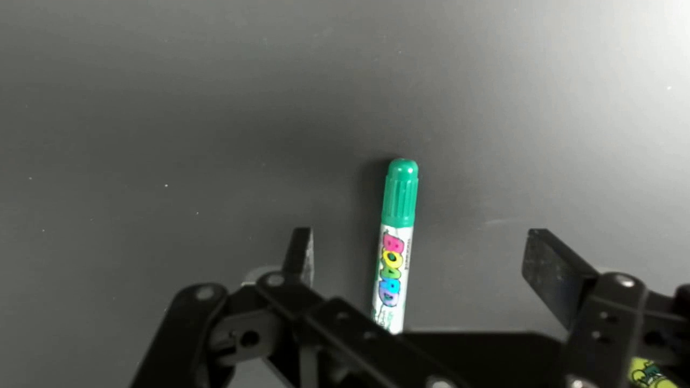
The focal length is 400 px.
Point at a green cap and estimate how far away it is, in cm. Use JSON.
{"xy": [403, 170], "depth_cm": 19.5}
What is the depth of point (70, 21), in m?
0.184
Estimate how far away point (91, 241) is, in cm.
22.2
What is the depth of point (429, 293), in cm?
23.5
